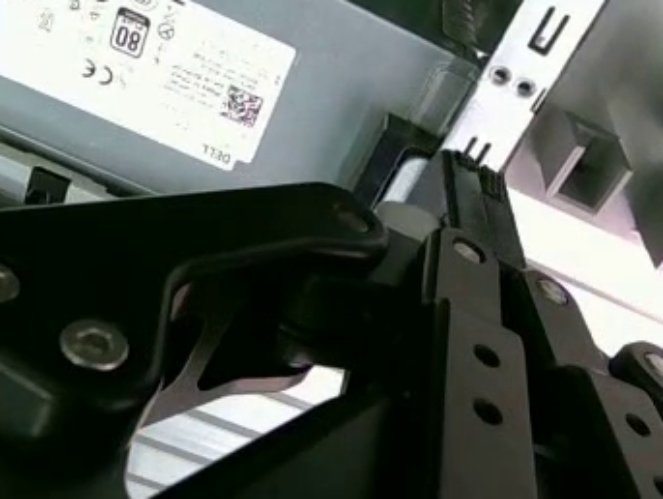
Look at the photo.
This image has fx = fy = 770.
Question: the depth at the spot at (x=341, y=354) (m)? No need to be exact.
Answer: Roughly 0.11 m from the viewpoint.

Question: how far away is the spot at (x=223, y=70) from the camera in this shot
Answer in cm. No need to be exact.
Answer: Close to 21 cm.

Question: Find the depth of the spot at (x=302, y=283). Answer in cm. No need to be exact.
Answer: Roughly 11 cm from the viewpoint.

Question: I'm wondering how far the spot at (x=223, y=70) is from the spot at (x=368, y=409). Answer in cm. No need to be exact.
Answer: roughly 14 cm

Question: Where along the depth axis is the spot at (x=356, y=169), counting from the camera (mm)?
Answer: Close to 219 mm.

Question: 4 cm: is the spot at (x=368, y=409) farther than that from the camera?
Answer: yes

